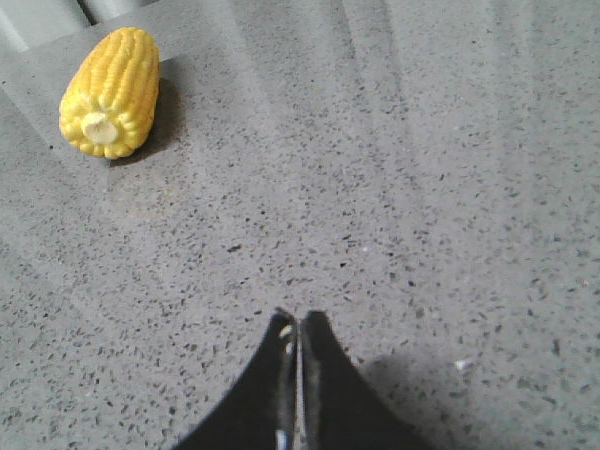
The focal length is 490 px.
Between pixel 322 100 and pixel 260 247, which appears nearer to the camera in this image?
pixel 260 247

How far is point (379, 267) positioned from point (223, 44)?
0.991 ft

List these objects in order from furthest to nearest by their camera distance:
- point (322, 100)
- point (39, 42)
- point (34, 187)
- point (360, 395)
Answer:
point (39, 42)
point (34, 187)
point (322, 100)
point (360, 395)

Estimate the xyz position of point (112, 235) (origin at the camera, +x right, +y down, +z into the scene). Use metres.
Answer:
(-0.093, 0.005, 0.244)

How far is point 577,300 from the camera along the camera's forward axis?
0.477ft

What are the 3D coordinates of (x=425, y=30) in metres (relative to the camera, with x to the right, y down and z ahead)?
(0.080, -0.123, 0.311)

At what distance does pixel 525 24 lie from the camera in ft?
0.909

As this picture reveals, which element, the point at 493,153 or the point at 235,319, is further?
the point at 493,153

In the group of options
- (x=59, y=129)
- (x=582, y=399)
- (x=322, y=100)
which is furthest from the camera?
(x=59, y=129)

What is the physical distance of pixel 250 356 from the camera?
0.542 ft

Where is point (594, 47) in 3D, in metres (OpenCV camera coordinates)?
(0.143, -0.086, 0.239)

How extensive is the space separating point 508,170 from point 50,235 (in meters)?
0.227

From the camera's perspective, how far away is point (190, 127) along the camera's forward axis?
0.310 m

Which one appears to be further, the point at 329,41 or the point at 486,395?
the point at 329,41

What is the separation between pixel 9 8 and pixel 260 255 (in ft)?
1.901

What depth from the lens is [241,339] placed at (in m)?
0.172

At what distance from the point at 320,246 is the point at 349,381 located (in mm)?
113

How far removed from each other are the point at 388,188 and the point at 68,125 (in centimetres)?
18.7

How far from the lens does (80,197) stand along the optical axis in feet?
0.932

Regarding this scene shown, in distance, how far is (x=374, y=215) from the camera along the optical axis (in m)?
0.198

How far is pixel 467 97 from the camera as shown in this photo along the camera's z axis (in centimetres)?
24.0

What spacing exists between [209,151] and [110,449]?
0.167m

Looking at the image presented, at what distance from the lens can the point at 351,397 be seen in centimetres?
7.8
